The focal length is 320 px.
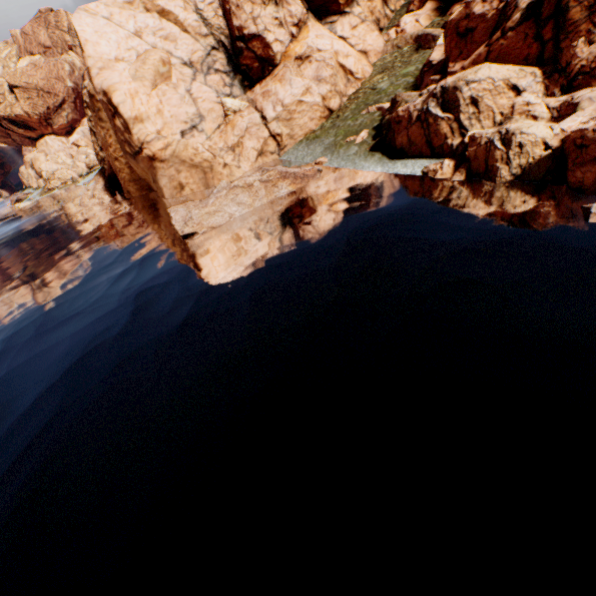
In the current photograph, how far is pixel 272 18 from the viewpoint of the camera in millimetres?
38126

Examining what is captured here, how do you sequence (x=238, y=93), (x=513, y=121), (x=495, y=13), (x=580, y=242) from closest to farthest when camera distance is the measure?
(x=580, y=242) < (x=513, y=121) < (x=495, y=13) < (x=238, y=93)

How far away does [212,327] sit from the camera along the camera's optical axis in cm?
1418

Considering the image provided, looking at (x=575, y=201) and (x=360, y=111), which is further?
(x=360, y=111)

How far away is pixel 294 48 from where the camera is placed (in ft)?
125

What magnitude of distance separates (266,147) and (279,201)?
1563cm

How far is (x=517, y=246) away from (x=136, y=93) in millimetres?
40390

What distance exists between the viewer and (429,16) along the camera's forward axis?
3941 cm

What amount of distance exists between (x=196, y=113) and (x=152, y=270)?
2796 centimetres

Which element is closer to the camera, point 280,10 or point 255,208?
point 255,208

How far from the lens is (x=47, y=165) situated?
254ft

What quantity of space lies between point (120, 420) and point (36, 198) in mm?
88579

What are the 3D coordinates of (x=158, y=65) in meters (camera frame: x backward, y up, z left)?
(-36.36, 26.89, 16.09)

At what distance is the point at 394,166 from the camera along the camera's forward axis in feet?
75.7

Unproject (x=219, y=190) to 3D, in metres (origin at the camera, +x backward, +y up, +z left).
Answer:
(-25.11, 8.50, 6.18)

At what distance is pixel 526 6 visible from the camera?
1837cm

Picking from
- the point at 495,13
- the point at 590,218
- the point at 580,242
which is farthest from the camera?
the point at 495,13

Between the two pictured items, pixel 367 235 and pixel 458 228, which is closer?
pixel 458 228

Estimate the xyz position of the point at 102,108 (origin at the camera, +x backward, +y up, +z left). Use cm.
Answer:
(-3552, 2140, 2204)

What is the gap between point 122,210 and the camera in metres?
38.2

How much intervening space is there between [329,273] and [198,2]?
1776 inches

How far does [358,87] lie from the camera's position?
37.0 meters

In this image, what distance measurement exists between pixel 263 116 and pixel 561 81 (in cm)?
2801
